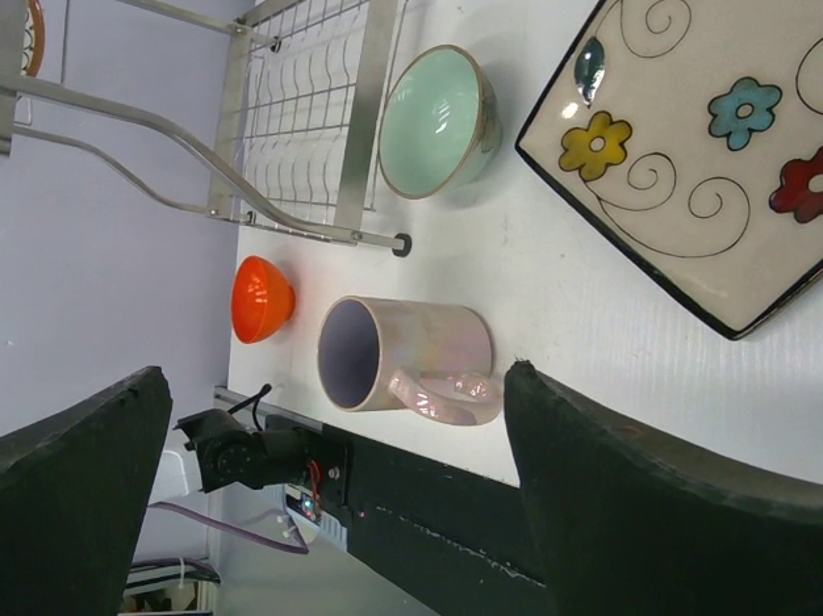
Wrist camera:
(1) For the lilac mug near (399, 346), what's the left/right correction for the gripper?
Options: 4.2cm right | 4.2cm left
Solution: 4.2cm right
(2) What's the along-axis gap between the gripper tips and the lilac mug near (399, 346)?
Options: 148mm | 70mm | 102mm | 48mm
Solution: 148mm
